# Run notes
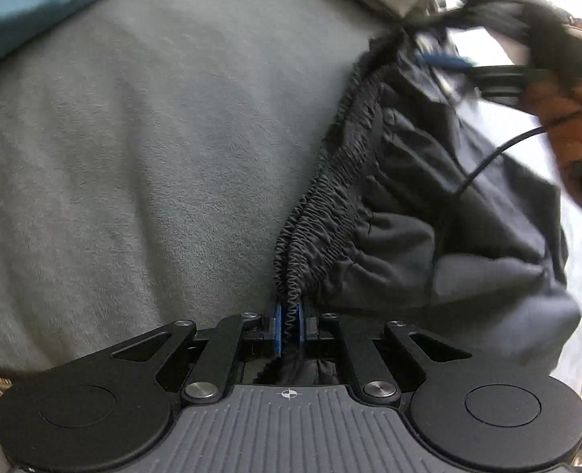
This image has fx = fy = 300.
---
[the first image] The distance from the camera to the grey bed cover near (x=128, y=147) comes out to 15.7 cm.
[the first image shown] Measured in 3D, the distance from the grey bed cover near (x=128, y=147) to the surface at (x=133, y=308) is 9.5 cm.
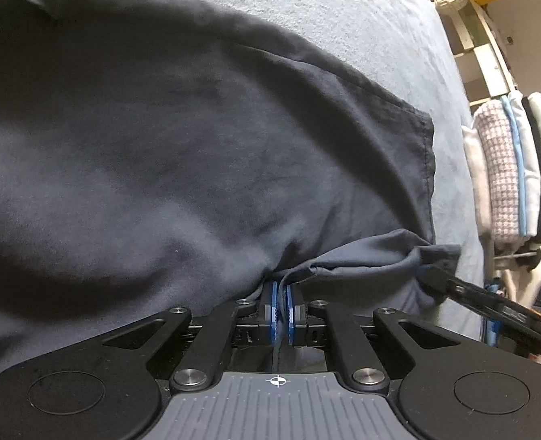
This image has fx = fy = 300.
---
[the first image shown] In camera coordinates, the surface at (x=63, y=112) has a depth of 14.0 cm.
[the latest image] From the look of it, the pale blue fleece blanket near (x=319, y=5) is 20.6 cm from the camera.
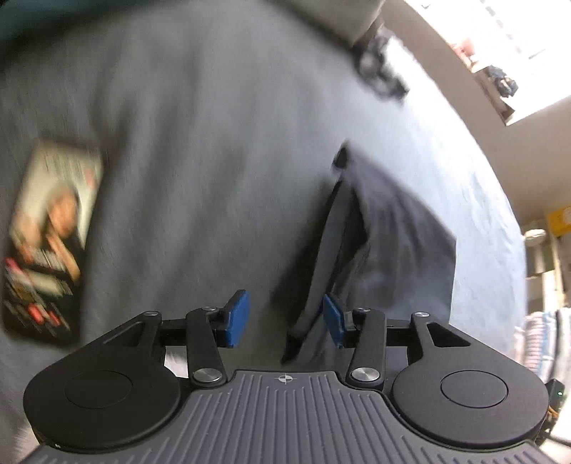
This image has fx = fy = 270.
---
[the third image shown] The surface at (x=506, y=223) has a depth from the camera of 70.9 cm.
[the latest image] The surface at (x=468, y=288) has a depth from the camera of 42.6 cm.
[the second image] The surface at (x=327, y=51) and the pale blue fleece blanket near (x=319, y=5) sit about 5.4 cm from each other.
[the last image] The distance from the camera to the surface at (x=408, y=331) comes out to 9.1 cm.
